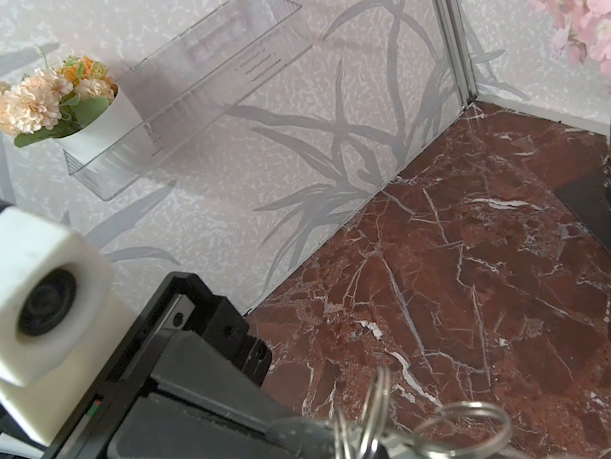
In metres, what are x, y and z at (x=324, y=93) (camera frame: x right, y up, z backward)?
(0.038, 0.231, -0.730)

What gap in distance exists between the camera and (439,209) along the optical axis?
26.74 inches

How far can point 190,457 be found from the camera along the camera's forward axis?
13.6cm

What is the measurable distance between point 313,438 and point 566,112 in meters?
0.749

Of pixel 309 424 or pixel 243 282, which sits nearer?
pixel 309 424

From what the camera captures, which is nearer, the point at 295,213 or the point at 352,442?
the point at 352,442

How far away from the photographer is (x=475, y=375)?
0.482 metres

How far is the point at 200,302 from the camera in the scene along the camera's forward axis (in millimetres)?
196

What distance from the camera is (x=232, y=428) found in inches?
5.64

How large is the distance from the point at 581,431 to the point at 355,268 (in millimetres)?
389

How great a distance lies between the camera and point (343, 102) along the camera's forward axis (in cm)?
75.4

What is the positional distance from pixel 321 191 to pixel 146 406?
68.6 cm

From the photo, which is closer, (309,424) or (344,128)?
(309,424)

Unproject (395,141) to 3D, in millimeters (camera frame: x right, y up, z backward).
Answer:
(196, 176, -838)

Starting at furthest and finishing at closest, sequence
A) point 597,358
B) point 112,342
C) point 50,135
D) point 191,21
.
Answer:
1. point 191,21
2. point 50,135
3. point 597,358
4. point 112,342

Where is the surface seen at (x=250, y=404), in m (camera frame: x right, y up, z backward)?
(-0.019, -0.058, -0.145)

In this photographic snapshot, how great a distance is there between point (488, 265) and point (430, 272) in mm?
88

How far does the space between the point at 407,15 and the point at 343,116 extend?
0.210 metres

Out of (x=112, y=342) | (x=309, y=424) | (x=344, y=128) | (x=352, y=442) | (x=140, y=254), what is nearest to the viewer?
(x=352, y=442)

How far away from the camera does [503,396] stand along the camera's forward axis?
451mm

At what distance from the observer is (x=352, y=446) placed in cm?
8.3

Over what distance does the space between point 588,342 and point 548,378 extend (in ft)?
0.208

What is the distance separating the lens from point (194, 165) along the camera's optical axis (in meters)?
0.690
